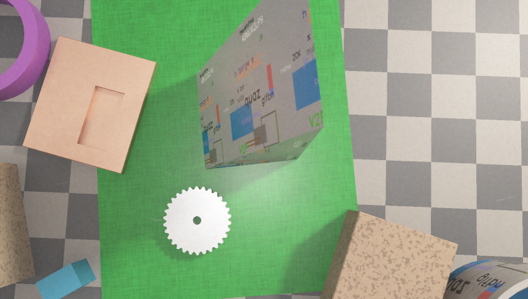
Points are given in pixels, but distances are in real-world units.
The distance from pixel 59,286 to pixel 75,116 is 135mm.
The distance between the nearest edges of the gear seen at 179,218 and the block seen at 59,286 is 69mm.
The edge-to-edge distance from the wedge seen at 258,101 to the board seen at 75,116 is 34mm.
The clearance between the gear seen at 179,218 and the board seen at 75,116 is 46mm.
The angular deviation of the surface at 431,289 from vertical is 90°.
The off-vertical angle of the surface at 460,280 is 4°.
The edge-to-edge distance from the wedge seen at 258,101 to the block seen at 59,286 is 122mm.
